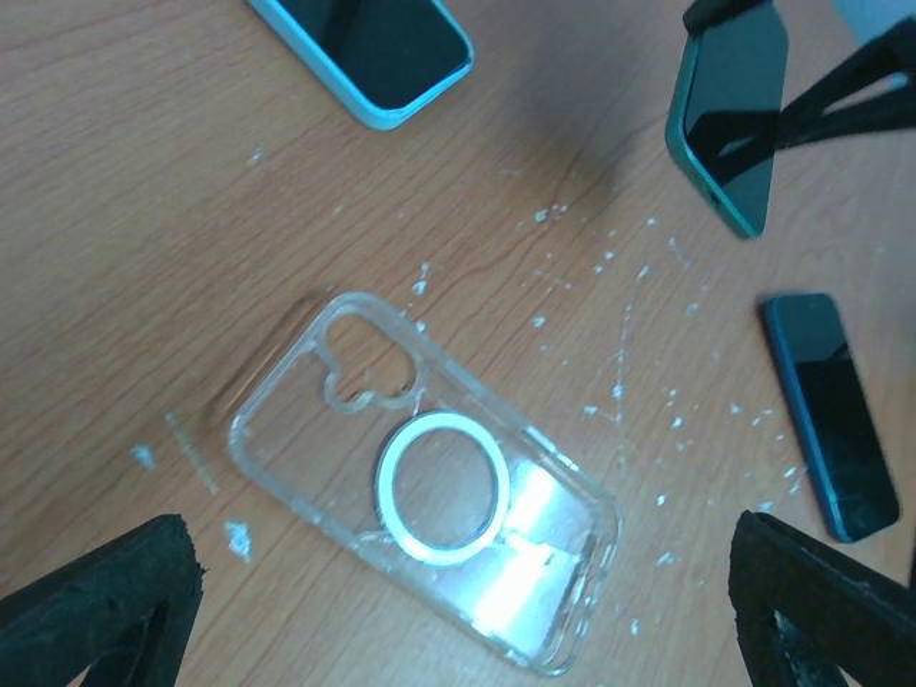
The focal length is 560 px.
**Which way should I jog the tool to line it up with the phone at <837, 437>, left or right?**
right

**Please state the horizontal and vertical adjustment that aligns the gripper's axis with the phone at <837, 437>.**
22.6 cm right, 11.7 cm down

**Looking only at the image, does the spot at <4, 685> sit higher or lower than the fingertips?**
lower

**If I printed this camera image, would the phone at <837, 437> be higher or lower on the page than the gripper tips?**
higher

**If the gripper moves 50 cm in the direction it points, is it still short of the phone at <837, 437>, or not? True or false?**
false

